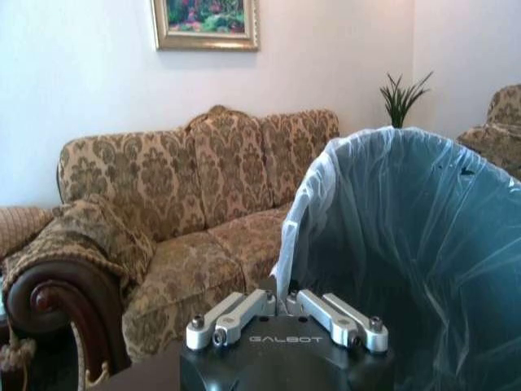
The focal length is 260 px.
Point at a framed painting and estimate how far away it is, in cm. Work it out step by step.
Pixel: (187, 24)
Opposite edges: (154, 25), (257, 25)
Apparent span = 257 − 154 = 103 px
Actual span ≈ 81.2 cm
Depth = focal length × actual span ÷ apparent span = 260 × 81.2 ÷ 103 = 205.0 cm
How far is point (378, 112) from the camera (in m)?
3.062
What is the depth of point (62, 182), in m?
1.451
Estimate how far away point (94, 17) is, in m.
1.678
